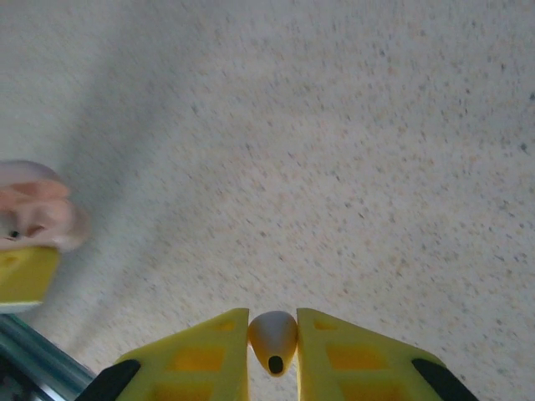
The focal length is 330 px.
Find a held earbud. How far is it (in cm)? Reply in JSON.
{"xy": [273, 338], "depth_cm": 8.2}
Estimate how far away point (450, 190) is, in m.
0.210
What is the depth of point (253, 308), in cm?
26.0
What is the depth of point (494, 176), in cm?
20.0
